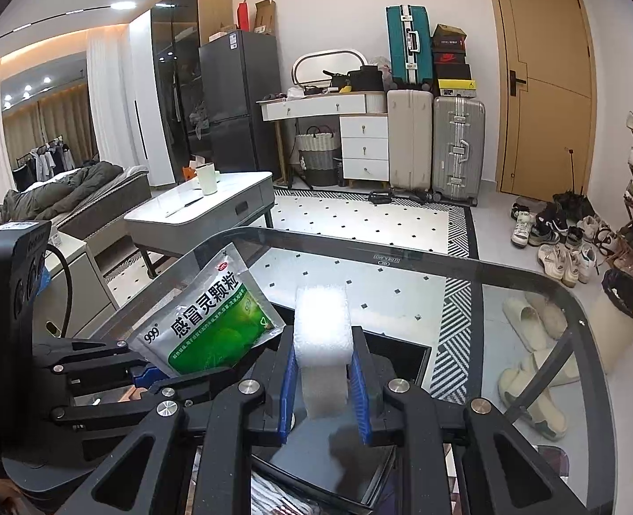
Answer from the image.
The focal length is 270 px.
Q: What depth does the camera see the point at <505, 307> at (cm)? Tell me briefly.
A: In camera coordinates, the point at <505, 307> has a depth of 80.3 cm.
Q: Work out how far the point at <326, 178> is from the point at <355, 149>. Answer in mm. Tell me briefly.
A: The real-world distance between the point at <326, 178> and the point at <355, 149> is approximately 360 mm.
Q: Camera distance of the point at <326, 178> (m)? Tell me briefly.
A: The range from the camera to the point at <326, 178> is 2.065 m.
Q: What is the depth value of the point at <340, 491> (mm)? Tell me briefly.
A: The point at <340, 491> appears at a camera distance of 138 mm.
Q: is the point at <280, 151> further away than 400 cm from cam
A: nope
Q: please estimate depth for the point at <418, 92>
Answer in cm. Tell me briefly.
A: The point at <418, 92> sits 139.2 cm from the camera.
